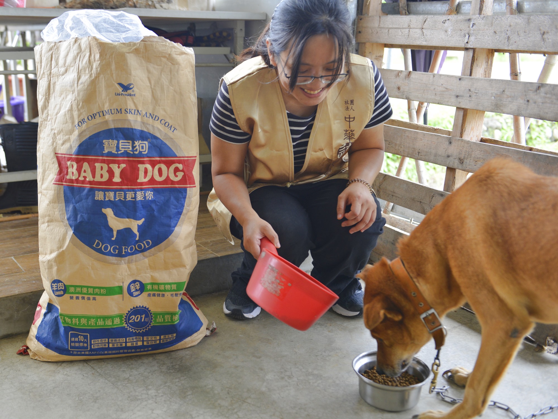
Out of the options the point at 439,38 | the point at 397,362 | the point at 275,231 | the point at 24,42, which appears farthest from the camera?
the point at 24,42

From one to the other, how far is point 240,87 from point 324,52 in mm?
394

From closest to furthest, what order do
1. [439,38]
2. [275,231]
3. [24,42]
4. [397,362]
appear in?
[397,362]
[275,231]
[439,38]
[24,42]

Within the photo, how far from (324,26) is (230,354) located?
47.4 inches

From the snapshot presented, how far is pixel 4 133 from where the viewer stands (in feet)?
9.57

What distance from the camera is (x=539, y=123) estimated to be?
5773 millimetres

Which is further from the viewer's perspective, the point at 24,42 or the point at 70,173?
the point at 24,42

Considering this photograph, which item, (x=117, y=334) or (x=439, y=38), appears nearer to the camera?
(x=117, y=334)

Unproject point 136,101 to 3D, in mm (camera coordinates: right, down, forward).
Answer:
(-480, -361, 1612)

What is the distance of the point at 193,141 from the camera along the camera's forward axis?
1719mm

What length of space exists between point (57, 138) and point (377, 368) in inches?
51.1

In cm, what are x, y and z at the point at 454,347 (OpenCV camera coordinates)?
(69, 54, 189)

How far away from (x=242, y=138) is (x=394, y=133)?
3.13 ft

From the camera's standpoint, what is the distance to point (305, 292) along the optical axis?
4.62 ft

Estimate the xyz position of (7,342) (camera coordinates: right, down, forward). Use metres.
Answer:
(-1.04, 0.51, 1.84)

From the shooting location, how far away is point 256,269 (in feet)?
4.98

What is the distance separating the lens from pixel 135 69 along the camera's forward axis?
5.24 ft

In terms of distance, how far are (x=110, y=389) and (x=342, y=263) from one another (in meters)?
0.98

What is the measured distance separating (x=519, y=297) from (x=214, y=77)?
8.54ft

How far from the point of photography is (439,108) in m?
6.81

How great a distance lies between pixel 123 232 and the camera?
1.65 m

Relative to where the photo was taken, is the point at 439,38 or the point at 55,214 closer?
the point at 55,214

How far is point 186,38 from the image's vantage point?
302 centimetres
